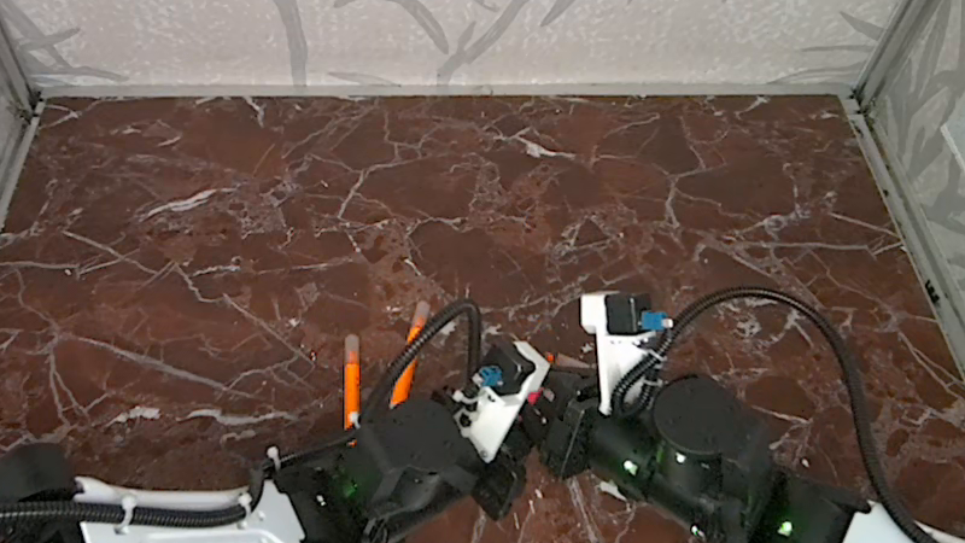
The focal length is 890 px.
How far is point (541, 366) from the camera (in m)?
0.69
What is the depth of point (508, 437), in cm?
69.4
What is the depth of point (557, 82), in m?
1.28
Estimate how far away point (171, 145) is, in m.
1.19
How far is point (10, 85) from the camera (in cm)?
122.8
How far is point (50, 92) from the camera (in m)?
1.26
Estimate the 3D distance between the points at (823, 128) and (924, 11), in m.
0.19
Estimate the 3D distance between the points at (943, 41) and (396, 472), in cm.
94.5
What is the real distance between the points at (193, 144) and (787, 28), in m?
0.82
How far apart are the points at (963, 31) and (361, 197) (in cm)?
77.2
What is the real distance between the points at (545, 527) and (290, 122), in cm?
61.2
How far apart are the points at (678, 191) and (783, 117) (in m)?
0.21
